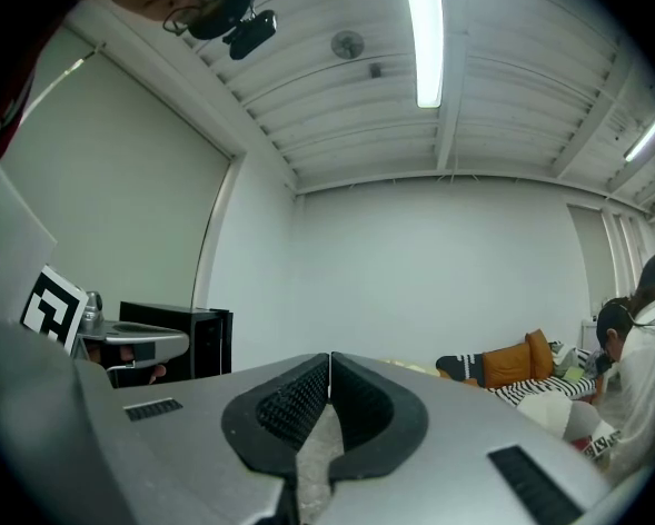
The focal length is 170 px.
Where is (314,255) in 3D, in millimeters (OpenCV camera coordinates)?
(-176, -96, 2197)

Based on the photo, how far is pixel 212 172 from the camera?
1.38 m

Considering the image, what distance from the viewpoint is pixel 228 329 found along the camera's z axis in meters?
0.84

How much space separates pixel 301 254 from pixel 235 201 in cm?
108.8

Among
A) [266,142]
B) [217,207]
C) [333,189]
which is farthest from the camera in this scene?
[333,189]

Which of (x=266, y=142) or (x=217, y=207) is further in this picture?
(x=266, y=142)

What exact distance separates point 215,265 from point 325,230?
141.7cm

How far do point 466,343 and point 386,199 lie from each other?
192.1cm

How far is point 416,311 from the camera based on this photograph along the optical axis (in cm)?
160.4

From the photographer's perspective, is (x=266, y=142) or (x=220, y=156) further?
(x=266, y=142)

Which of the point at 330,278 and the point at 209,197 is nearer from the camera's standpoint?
the point at 209,197

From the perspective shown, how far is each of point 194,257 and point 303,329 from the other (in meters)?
1.45

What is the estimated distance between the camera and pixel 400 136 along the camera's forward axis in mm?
1559

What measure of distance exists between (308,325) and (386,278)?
1.09m

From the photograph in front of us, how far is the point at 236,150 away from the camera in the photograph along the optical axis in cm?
150.0

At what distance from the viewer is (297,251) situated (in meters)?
2.29

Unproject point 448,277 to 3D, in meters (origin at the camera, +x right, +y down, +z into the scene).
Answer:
(1.306, 0.152, 1.561)

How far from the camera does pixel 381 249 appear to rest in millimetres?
1904

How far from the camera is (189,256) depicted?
1201 millimetres

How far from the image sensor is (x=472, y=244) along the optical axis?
60.36 inches

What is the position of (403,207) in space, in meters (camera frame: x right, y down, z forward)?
(0.940, -0.694, 1.934)

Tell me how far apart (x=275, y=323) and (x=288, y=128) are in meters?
2.29

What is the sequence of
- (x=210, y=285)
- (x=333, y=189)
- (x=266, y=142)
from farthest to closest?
(x=333, y=189)
(x=266, y=142)
(x=210, y=285)
